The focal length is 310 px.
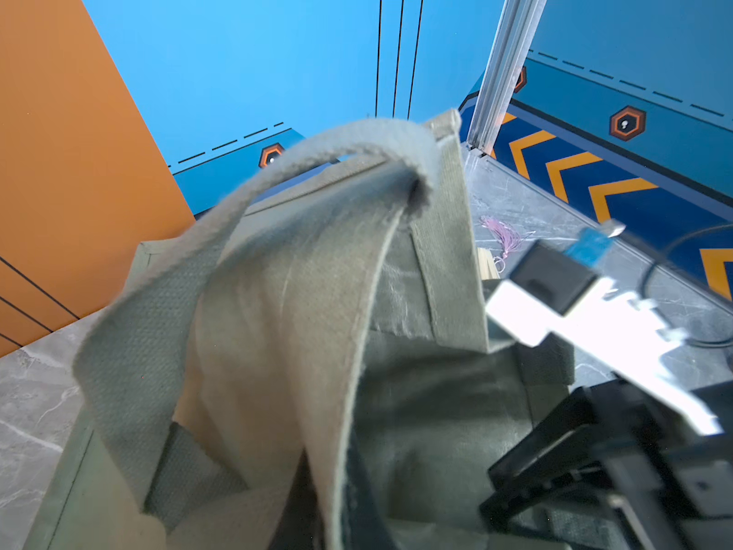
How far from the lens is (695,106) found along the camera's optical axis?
0.450 meters

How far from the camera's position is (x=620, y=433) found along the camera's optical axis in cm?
15.1

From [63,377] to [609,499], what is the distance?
0.533 metres

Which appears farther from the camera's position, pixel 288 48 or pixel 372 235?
pixel 288 48

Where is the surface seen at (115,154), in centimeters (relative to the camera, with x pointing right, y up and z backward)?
(-27.9, 12.5, -31.1)

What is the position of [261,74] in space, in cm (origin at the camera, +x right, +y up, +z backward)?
(-12.9, 22.9, -35.9)

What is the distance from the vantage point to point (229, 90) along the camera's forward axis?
0.347 m

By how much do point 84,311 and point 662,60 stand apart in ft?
2.810

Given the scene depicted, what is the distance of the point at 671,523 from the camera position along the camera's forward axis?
135 mm

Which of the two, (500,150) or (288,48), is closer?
(288,48)

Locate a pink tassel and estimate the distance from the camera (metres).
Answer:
[504,236], 0.518 metres

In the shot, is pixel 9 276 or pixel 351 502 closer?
pixel 351 502

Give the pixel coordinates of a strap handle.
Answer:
(198, 267)

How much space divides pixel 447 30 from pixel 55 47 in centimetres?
50.2

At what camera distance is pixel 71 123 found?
0.895 ft

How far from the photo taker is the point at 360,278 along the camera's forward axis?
0.075m

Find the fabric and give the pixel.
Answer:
(282, 309)

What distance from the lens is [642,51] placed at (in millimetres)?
462

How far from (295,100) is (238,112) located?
0.080 metres

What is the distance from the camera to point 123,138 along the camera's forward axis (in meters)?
0.307
